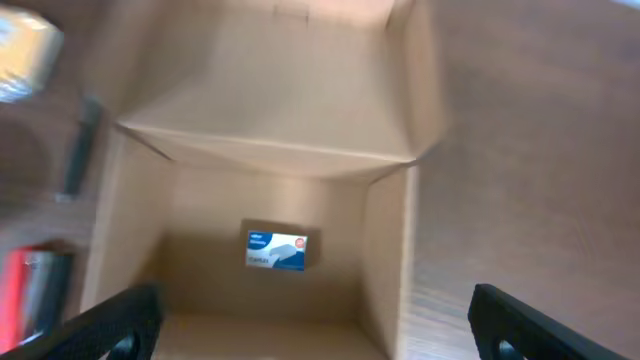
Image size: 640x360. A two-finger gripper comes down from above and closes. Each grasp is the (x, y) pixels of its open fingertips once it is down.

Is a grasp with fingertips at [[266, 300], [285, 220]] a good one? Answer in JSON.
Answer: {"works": false, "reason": "blocked"}

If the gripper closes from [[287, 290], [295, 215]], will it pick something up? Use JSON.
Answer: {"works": true}

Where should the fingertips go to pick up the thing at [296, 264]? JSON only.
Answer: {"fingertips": [[235, 253], [315, 264]]}

